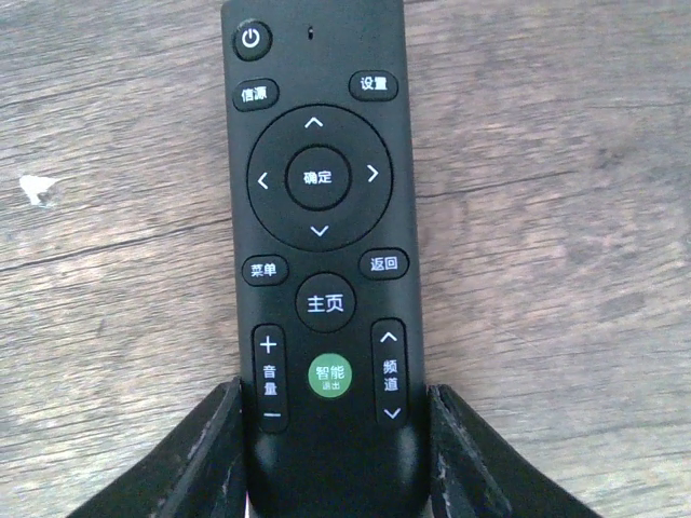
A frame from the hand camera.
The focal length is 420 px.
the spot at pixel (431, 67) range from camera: 10 cm.
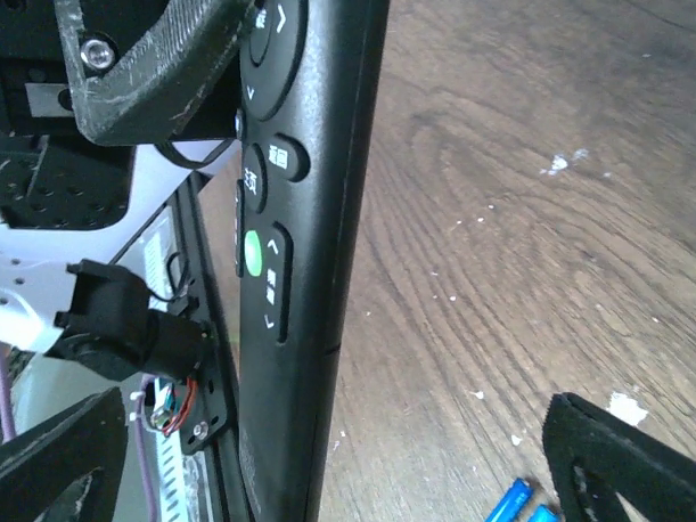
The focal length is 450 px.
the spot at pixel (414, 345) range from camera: 32 cm.
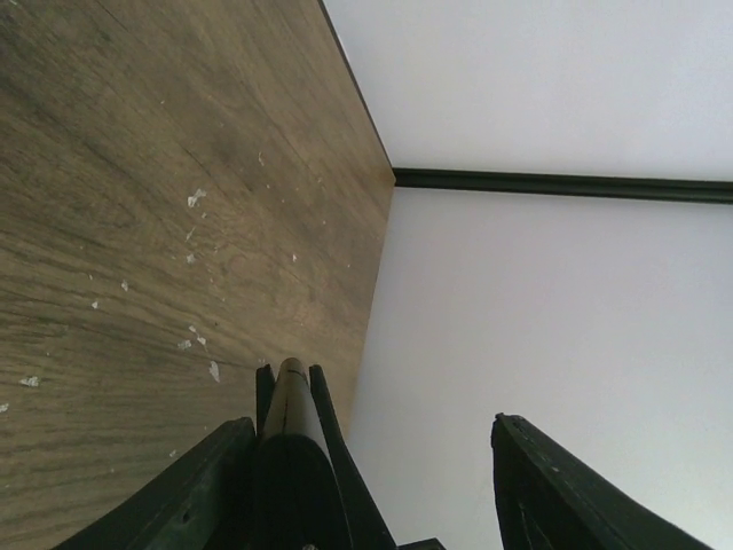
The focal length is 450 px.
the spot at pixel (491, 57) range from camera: 58 cm.
